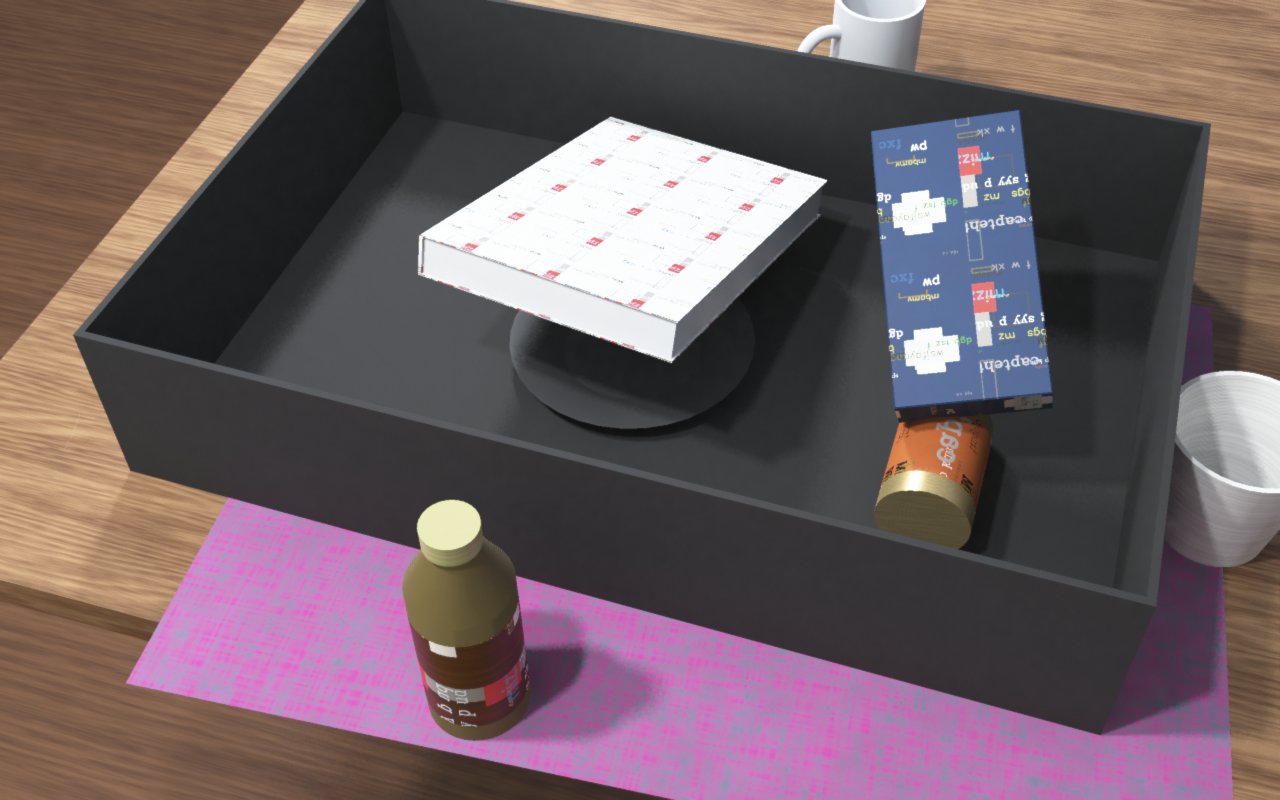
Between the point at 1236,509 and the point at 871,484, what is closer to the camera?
the point at 1236,509

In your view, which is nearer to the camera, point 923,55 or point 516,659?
point 516,659

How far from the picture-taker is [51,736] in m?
1.652

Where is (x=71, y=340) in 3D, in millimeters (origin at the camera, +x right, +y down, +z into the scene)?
(-391, -41, 990)

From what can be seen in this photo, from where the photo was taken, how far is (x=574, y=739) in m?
0.775

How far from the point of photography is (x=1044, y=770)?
0.759 meters

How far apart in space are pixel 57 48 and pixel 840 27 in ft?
6.525

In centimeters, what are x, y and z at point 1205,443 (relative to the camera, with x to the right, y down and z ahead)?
(34.0, 2.6, 86.6)

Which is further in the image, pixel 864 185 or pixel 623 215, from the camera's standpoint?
pixel 864 185

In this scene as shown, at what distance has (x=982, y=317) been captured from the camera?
830 millimetres

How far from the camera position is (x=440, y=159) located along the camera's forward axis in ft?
3.662

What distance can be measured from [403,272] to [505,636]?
0.385 meters

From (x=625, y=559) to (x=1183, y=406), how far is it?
0.336 m

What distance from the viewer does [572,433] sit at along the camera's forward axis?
0.921m

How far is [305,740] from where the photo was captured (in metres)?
1.644

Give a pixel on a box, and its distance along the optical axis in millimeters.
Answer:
(960, 269), 841 millimeters

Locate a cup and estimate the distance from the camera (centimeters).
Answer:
[1235, 450], 86.5 centimeters

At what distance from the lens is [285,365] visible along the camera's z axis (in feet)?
3.170

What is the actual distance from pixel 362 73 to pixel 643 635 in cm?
50.3
